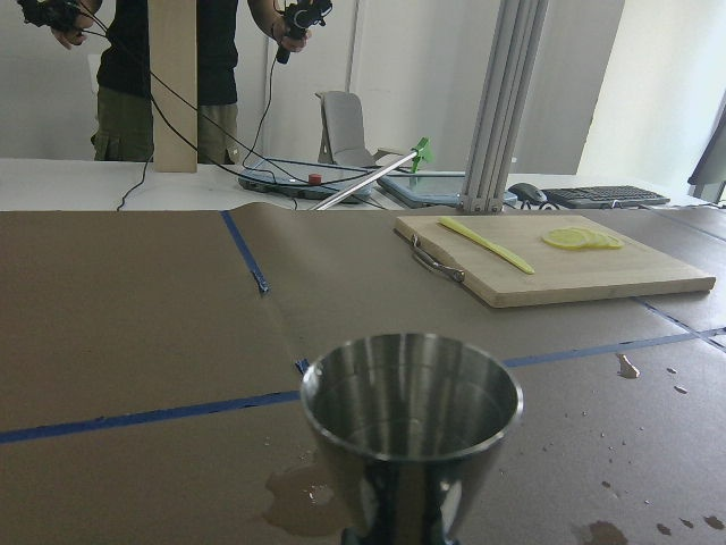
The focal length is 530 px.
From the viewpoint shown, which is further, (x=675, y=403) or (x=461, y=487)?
(x=675, y=403)

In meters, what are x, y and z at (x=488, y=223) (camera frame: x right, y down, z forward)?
(0.173, -0.073, 0.729)

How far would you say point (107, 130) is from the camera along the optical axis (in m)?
1.474

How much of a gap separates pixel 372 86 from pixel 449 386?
2.665 metres

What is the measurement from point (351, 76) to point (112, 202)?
186.0 cm

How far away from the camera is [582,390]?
0.410 m

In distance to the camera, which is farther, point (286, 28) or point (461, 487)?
point (286, 28)

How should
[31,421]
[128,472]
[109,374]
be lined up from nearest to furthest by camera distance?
[128,472], [31,421], [109,374]

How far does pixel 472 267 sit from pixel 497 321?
0.297 feet

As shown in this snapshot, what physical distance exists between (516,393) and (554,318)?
37.6 centimetres

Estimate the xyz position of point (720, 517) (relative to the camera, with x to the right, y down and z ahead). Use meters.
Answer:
(0.208, 0.140, 0.304)

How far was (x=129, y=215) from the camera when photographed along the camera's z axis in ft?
2.102

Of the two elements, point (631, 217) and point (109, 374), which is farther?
point (631, 217)

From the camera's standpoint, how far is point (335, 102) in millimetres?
2148

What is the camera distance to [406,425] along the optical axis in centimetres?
19.7

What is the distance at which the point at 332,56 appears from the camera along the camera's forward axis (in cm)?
252.6

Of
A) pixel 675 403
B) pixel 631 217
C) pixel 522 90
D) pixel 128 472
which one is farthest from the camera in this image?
pixel 631 217

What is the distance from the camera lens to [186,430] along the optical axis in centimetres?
31.7

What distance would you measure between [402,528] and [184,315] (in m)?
0.328

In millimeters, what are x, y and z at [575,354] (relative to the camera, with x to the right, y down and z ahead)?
(185, 69, 460)

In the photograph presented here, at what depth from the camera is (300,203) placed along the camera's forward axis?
1.113 metres

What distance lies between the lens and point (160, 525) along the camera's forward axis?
256 millimetres

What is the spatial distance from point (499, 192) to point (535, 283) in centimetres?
29.7
